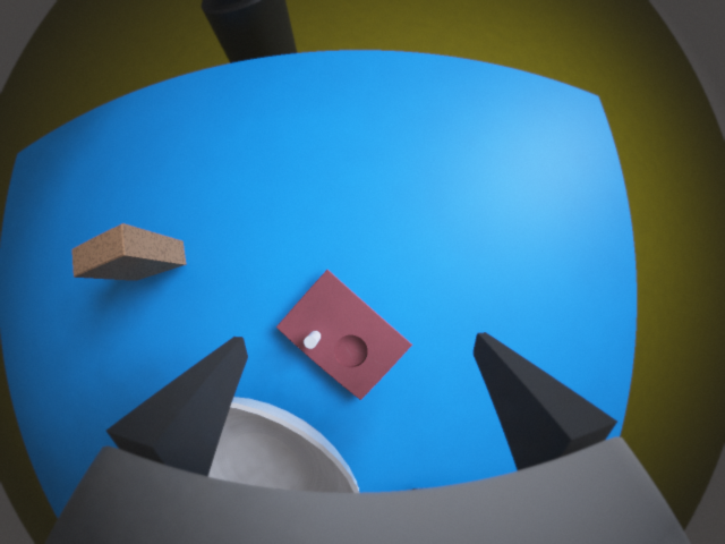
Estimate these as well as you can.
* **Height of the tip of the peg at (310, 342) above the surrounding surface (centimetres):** 2.1
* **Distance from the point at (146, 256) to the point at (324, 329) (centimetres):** 11.9
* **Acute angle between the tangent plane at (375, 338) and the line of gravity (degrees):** 90
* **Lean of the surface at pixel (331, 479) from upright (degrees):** 46
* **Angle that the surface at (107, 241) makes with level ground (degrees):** 0
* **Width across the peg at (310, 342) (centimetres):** 0.7
